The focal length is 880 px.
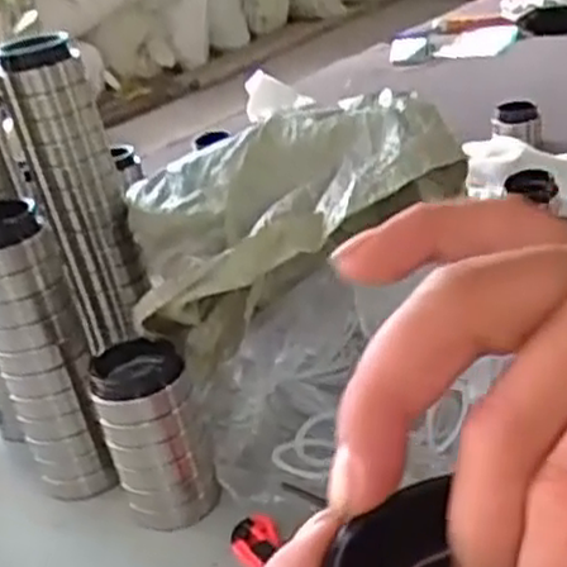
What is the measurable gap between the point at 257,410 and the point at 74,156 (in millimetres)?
270

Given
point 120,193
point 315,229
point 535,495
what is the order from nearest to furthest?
point 535,495 < point 315,229 < point 120,193

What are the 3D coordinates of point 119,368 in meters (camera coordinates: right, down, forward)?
(-0.117, 0.062, 0.648)

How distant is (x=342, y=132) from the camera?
0.671 meters

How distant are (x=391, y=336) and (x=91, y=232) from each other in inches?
26.15

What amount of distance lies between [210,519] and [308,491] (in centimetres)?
7.7

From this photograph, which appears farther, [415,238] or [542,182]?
[542,182]

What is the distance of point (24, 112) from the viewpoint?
768mm

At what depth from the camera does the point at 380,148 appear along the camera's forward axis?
639 mm

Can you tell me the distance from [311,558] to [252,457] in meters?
0.533

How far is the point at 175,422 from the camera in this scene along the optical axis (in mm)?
628

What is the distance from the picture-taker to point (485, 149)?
44.89 inches

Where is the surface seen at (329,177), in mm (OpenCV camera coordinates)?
(36, -79, 678)

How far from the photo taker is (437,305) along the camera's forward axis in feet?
0.574

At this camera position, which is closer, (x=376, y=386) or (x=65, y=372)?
(x=376, y=386)

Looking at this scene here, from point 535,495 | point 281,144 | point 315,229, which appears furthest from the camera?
point 281,144

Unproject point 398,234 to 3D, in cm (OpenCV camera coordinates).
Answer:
(2.7, -1.1, 20.7)

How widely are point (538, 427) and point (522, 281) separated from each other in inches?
1.26

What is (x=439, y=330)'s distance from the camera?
174 mm

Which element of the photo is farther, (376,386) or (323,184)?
(323,184)

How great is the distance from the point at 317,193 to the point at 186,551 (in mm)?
282

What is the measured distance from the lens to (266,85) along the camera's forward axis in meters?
1.627

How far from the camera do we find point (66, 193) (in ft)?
2.602
